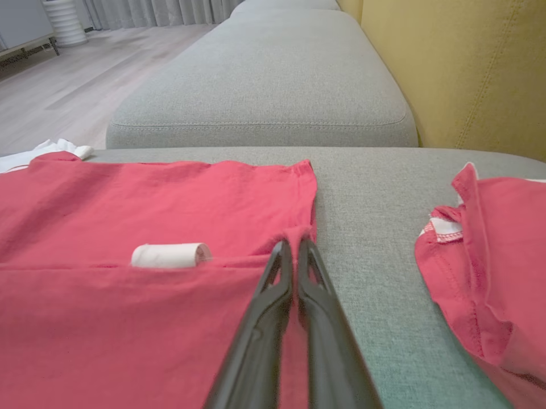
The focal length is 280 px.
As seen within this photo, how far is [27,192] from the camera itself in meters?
0.231

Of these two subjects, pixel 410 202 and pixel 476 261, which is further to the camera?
pixel 410 202

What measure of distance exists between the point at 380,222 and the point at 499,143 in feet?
1.056

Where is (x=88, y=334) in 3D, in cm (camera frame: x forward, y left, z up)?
(13.7, 9.1, -6.4)

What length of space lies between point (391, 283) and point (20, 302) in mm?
202

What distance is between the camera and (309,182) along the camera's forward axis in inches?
9.19

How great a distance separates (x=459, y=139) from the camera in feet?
1.354

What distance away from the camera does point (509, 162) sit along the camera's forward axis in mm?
300

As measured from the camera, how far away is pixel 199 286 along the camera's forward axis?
0.137 meters

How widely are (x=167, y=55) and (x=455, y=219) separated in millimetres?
2475

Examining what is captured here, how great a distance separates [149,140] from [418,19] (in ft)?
1.797

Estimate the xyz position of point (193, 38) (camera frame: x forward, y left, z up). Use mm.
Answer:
(2631, 699, 1472)

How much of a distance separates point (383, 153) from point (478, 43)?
217mm

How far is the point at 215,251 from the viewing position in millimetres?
183

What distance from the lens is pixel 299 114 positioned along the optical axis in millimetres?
455

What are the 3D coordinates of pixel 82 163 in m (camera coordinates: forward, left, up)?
(0.254, 0.165, 0.035)

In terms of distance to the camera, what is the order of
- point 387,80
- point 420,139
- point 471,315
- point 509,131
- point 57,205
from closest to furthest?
1. point 471,315
2. point 57,205
3. point 509,131
4. point 420,139
5. point 387,80

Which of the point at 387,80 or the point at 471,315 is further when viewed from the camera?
the point at 387,80

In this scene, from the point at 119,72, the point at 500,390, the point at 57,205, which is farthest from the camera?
the point at 119,72

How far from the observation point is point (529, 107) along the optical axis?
348 millimetres

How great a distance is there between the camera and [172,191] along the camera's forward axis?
24.1 centimetres

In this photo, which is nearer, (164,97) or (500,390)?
(500,390)

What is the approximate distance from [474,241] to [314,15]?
112.8 centimetres
